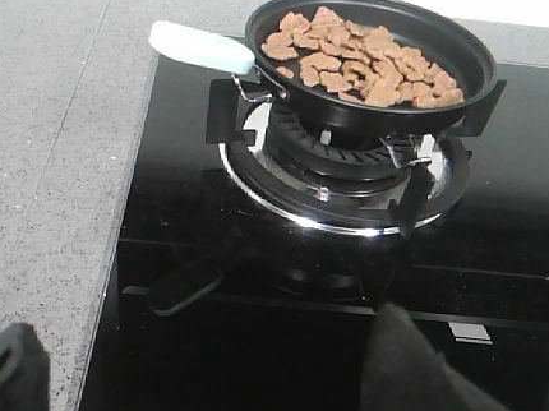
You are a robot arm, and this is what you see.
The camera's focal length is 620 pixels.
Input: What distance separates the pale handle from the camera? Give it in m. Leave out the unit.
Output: 0.329
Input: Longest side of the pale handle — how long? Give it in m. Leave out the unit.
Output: 0.062
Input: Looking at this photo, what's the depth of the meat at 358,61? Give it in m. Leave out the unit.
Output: 0.430
